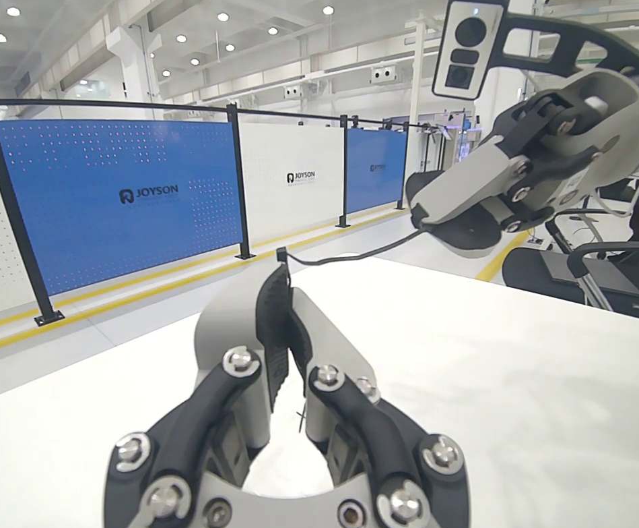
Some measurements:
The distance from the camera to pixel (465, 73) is 0.25 metres.
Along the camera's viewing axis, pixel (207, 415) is 0.07 metres out.
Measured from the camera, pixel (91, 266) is 1.77 metres away.
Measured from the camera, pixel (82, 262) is 1.72 metres away.
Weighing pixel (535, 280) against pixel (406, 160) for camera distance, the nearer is pixel (535, 280).
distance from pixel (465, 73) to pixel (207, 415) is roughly 0.28 metres
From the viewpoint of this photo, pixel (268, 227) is 2.85 metres away.
